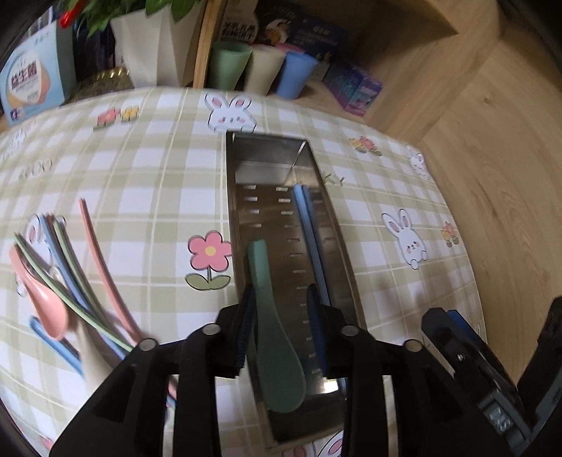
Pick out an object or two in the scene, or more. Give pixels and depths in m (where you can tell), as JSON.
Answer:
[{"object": "green cup", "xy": [228, 63], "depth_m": 0.274}, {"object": "green spoon", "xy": [272, 327]}, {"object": "blue cup", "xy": [295, 76], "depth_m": 0.356}, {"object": "cream cup", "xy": [263, 70], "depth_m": 0.322}, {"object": "white vase", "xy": [148, 46]}, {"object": "carton", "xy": [32, 81]}]

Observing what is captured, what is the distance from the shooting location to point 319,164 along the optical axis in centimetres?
28.8

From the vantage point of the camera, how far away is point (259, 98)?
317 millimetres

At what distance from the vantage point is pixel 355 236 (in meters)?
0.246

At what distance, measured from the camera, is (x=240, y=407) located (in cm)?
12.8

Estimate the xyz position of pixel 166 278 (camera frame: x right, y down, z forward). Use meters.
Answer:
(-0.094, 0.037, 0.159)

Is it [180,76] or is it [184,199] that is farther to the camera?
[180,76]

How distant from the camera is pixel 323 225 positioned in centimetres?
20.5

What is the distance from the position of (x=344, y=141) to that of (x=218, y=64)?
0.856 feet

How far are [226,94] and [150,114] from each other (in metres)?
0.125

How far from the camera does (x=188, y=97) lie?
263 millimetres

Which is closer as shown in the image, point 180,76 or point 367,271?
point 367,271

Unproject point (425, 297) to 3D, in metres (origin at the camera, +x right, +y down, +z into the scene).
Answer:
(0.201, 0.087, 0.240)

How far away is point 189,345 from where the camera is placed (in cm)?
6.4

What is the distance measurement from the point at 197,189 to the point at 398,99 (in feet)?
1.552

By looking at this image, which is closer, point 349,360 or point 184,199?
point 349,360

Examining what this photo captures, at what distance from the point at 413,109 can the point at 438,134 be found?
0.107m

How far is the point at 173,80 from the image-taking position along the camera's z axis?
27.9 centimetres
